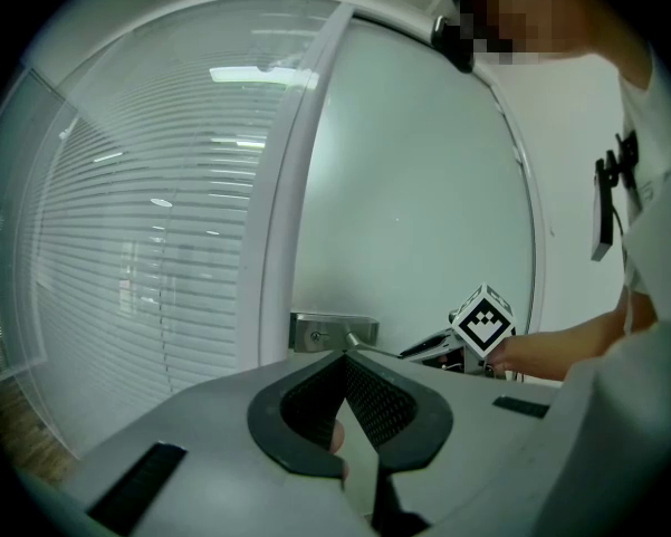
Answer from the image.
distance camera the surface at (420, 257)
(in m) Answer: 0.315 m
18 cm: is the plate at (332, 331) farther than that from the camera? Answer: yes
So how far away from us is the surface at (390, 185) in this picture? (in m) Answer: 0.309 m
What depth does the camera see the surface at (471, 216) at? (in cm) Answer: 33.7 cm
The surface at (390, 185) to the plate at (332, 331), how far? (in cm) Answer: 29.9 cm
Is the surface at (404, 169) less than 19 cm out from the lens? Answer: no
